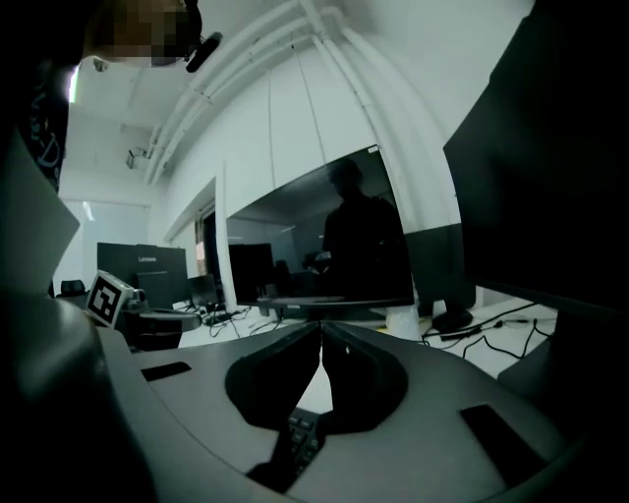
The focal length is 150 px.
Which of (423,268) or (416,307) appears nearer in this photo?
(416,307)

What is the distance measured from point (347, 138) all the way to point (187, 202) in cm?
178.6

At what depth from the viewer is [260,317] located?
64.1 centimetres

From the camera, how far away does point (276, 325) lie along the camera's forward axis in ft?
1.750

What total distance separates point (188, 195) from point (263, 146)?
127.4 centimetres

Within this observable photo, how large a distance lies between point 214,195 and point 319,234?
147.8cm

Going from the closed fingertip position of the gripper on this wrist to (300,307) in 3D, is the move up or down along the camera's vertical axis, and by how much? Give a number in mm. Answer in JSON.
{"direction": "down", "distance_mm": 109}

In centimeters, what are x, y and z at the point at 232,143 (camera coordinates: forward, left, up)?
(94.2, 71.3, 86.4)

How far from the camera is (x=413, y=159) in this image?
453 mm

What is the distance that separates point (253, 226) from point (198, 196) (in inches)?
51.29

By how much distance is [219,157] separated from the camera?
1018 mm

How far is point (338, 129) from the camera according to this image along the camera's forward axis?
58.7 centimetres

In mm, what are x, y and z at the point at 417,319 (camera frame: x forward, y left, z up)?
(272, -210, -151)

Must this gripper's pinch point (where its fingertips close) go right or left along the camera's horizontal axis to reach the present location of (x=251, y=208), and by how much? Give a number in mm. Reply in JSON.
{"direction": "left", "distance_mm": 239}

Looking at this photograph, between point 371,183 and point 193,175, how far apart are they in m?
1.990

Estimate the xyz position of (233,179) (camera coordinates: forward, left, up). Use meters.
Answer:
(0.909, 0.621, 0.509)

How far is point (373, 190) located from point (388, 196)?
0.036m

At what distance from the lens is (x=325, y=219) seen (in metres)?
0.356

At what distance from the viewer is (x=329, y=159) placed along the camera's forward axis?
607 mm

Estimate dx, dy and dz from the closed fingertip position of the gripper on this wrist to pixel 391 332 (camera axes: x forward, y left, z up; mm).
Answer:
(196, -174, -140)

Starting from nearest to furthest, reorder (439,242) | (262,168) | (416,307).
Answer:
(416,307)
(439,242)
(262,168)

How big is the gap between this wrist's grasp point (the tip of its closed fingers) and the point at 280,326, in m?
0.504

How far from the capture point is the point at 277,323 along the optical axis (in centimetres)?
54.9

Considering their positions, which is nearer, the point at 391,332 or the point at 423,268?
the point at 391,332

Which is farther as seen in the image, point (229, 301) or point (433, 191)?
point (229, 301)

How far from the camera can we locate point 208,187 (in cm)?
110.4

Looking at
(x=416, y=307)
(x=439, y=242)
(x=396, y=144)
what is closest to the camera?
(x=416, y=307)
